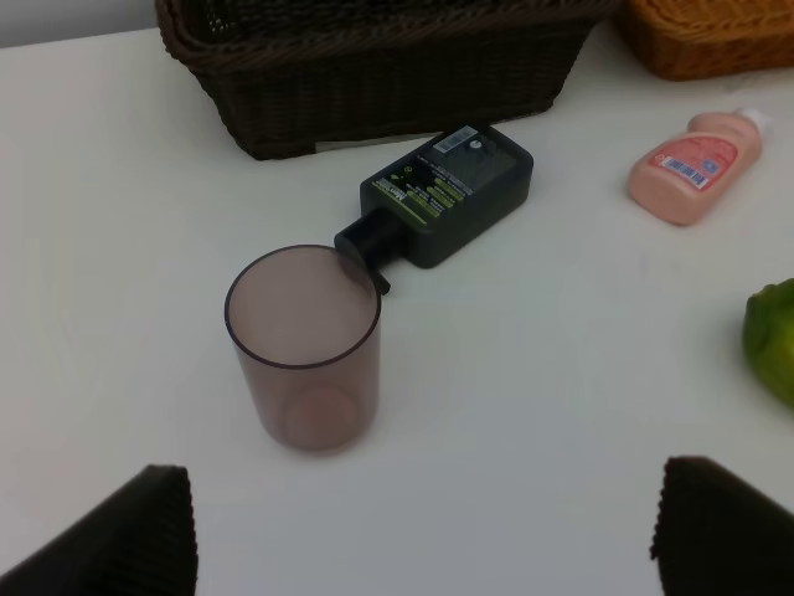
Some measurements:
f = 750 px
In camera terms, does the TCP go up or down to point at the dark brown woven wicker basket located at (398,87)?
Answer: Seen from the hand camera, aiming at the dark brown woven wicker basket calls for a shift up.
Is the dark green-black bottle on the gripper's right or left side?
Answer: Relative to my fingers, the dark green-black bottle is on my right.
Align with the green oval fruit: left or right?
Answer: To center on the green oval fruit, the arm must translate right.
